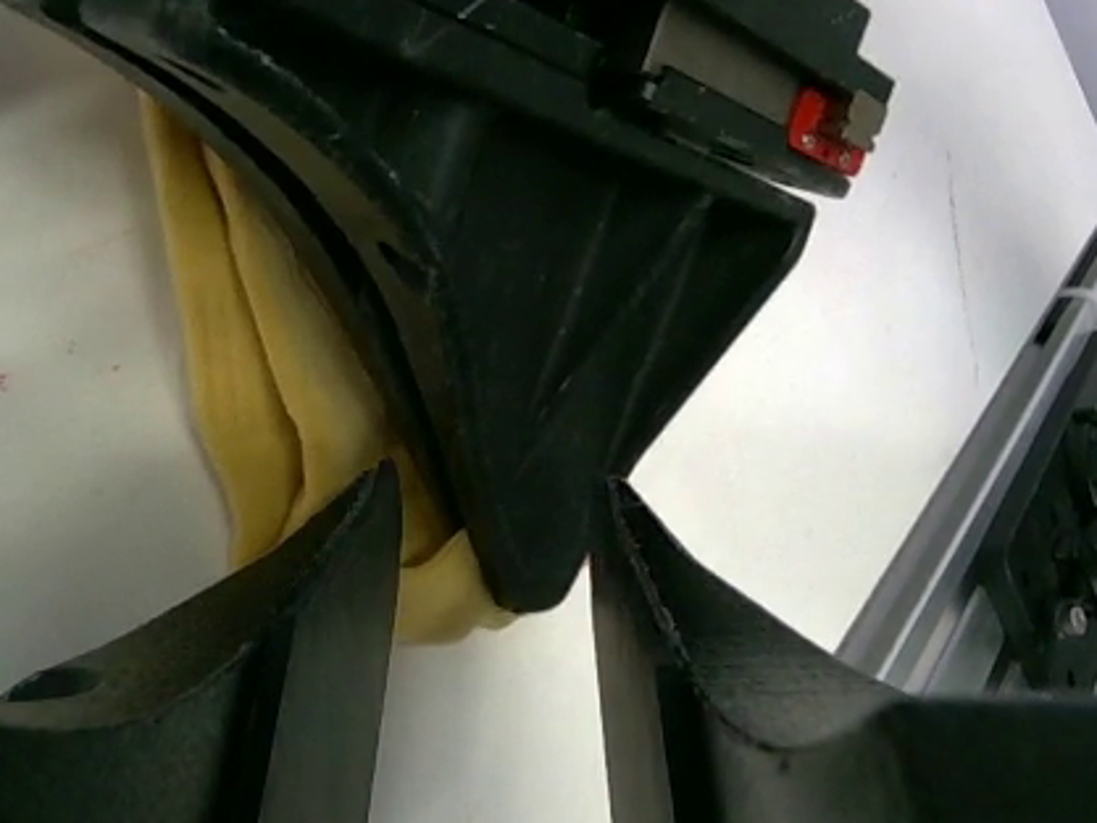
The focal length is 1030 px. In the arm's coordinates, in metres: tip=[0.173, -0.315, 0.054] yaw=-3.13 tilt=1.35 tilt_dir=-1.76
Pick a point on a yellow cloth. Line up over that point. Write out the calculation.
Yellow cloth: pixel (293, 419)
Going straight down, the gripper lands at: (491, 494)
Gap right in the image ≈ -0.017 m
Gap up in the image ≈ 0.015 m
Image right, in the arm's axes = (cos(yaw), sin(yaw)) = (cos(-3.13), sin(-3.13)) = (-1.000, -0.012)
Image up, in the arm's axes = (-sin(yaw), cos(yaw)) = (0.012, -1.000)
Move = gap right * image right + gap up * image up = -0.017 * (-1.000, -0.012) + 0.015 * (0.012, -1.000) = (0.017, -0.015) m
Target = tip + move = (0.173, -0.315) + (0.017, -0.015) = (0.190, -0.330) m
Distance to move = sqrt(0.017^2 + (-0.015)^2) = 0.023 m
Lined up before moving (within 0.02 m)? 0.023 >= 0.02, so no
